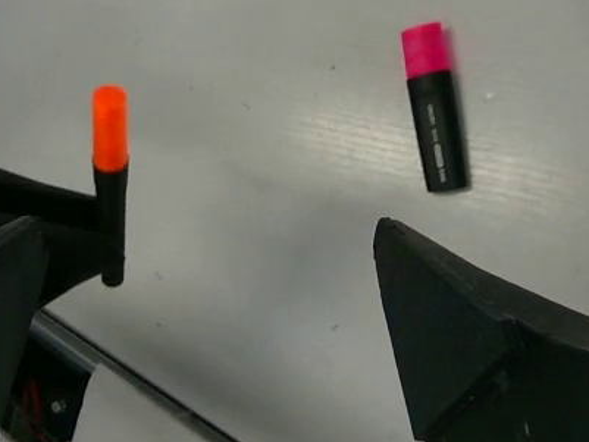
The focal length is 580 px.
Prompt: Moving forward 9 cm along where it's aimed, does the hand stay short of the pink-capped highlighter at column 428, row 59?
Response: Yes.

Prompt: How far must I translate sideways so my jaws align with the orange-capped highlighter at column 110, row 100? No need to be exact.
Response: About 5 cm left.

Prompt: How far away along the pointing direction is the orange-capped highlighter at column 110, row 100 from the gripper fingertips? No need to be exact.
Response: The orange-capped highlighter at column 110, row 100: 11 cm.

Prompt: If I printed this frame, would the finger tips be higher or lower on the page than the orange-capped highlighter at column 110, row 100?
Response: The finger tips are lower in the frame.

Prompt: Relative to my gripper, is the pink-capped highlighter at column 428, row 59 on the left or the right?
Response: From what I can see, right.

